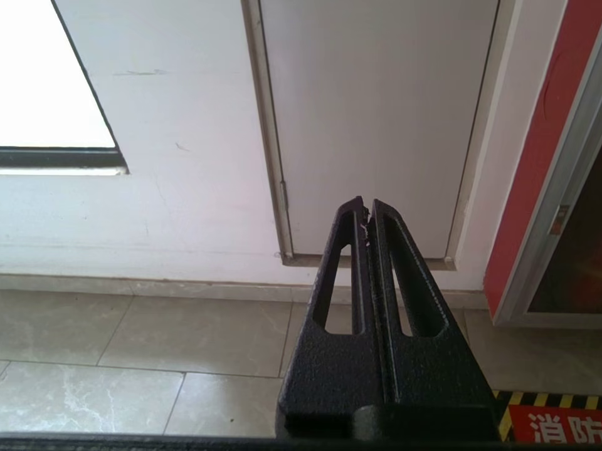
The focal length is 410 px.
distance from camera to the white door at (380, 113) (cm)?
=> 100.4 cm
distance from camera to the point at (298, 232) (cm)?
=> 129.8 cm
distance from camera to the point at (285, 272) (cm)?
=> 138.2 cm
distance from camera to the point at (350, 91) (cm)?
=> 98.0 cm
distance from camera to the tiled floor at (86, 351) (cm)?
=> 139.8 cm
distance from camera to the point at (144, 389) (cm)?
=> 127.3 cm
